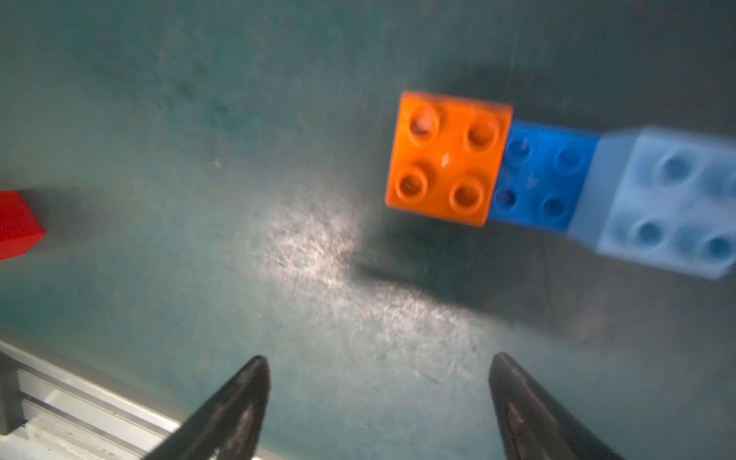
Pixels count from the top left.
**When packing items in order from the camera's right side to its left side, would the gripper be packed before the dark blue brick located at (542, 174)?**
no

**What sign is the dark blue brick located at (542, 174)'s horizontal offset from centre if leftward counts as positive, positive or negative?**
negative

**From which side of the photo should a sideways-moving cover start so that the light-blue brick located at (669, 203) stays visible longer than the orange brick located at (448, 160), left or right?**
left

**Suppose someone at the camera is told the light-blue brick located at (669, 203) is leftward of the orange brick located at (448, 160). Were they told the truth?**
no

